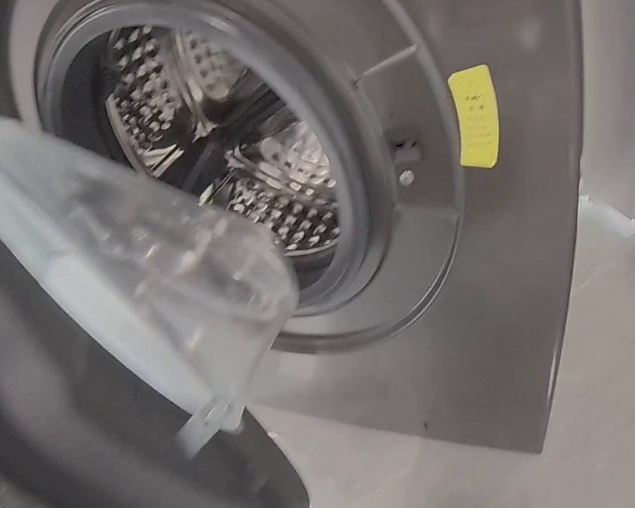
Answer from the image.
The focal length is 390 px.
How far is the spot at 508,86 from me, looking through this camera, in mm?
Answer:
Roughly 182 millimeters
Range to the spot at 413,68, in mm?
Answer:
Roughly 201 millimeters
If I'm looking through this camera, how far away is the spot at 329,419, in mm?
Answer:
Roughly 630 millimeters
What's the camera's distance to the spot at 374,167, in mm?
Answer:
Roughly 259 millimeters
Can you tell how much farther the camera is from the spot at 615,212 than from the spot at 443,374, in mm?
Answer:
Roughly 350 millimeters
